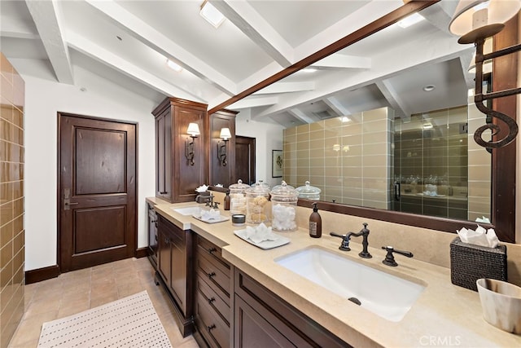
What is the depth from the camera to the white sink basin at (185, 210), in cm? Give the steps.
Edges: (174, 211), (201, 208)
Actual size across the view ~ 32.7 cm
Apparent size = sqrt((201 - 174)**2 + (211 - 208)**2) = 27 px
Focal length ~ 210 px
Depth = focal length * actual size / apparent size = 210 * 32.7 / 27 = 254.3 cm
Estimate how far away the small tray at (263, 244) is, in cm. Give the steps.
Edges: (233, 234), (290, 241)
Actual size across the view ~ 32.6 cm
Apparent size = sqrt((290 - 233)**2 + (241 - 234)**2) = 57 px
Depth = focal length * actual size / apparent size = 210 * 32.6 / 57 = 120.1 cm
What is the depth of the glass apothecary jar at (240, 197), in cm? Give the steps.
Edges: (239, 179), (239, 214)
Actual size across the view ~ 33.6 cm
Apparent size = 214 - 179 = 35 px
Depth = focal length * actual size / apparent size = 210 * 33.6 / 35 = 201.6 cm
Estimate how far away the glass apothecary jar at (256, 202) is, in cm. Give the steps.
Edges: (257, 181), (258, 223)
Actual size across the view ~ 34.9 cm
Apparent size = sqrt((258 - 257)**2 + (223 - 181)**2) = 42 px
Depth = focal length * actual size / apparent size = 210 * 34.9 / 42 = 174.5 cm
